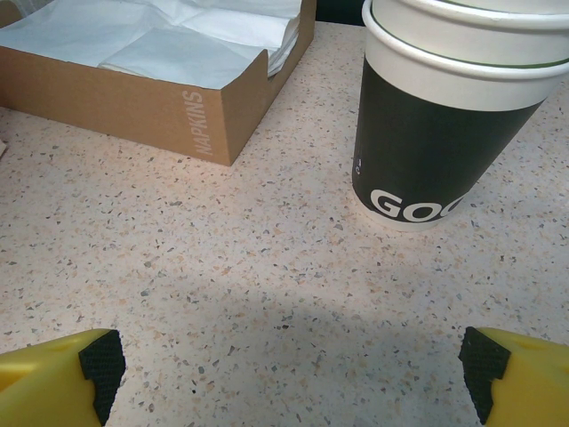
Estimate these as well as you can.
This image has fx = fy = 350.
<question>To push the top cup at x=468, y=35 aside, should the gripper travel along the right or left part of the frame?</question>
<answer>Right</answer>
<question>Nudging the top cup at x=468, y=35 sideways with fingers on its right side in the camera's view: away from the gripper or toward the gripper?</question>
<answer>Toward the gripper</answer>
